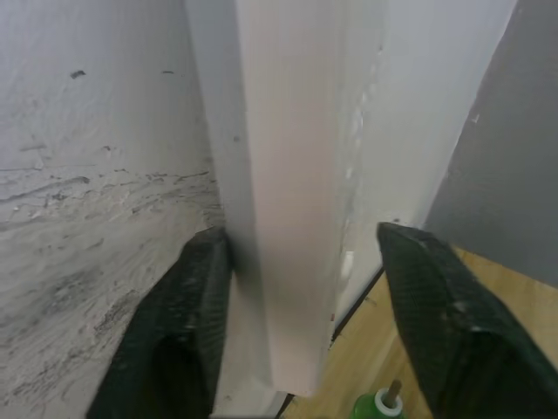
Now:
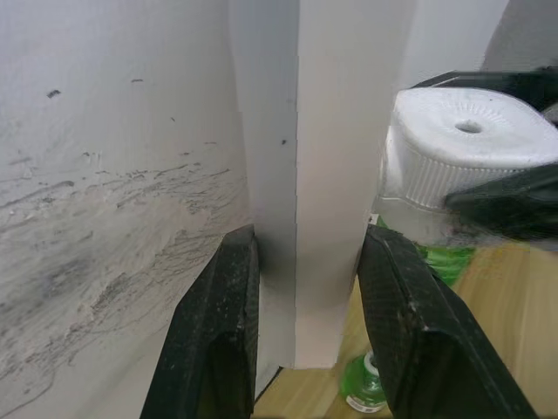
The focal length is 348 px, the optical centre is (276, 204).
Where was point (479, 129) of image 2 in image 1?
moved
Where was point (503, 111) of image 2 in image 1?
moved
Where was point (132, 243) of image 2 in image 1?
[144, 255]
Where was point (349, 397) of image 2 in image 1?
out of view
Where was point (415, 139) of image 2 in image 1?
moved
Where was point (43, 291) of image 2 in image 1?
[42, 307]
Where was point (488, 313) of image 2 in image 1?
hidden
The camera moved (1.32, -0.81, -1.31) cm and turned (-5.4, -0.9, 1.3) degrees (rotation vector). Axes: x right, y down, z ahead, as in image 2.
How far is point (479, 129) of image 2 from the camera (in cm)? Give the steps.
Match in image 1: it moved, so can't triangulate
Depth by eye ≈ 11.4 cm
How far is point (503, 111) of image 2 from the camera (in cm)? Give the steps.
Match in image 1: it moved, so can't triangulate
Depth by eye ≈ 11.8 cm
